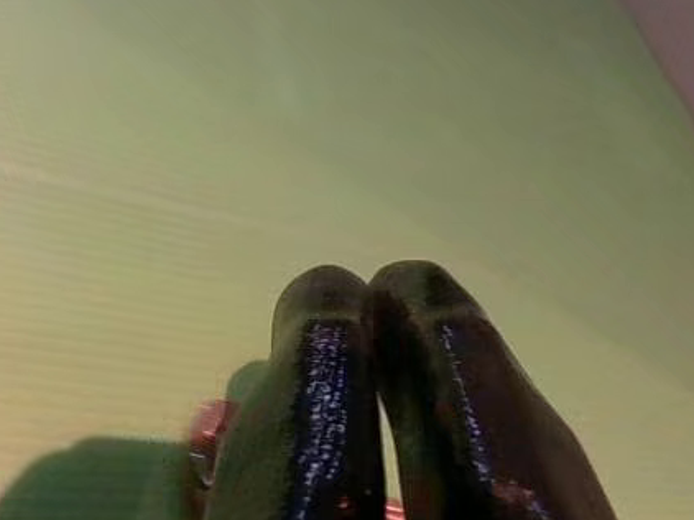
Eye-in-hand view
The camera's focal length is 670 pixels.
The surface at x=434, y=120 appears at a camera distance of 0.240 metres.
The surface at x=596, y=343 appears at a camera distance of 0.209 metres.
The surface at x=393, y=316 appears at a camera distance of 0.085 metres.
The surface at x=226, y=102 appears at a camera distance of 0.191 metres.
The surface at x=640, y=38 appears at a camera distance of 0.419 metres.
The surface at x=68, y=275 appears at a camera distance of 0.135 metres.
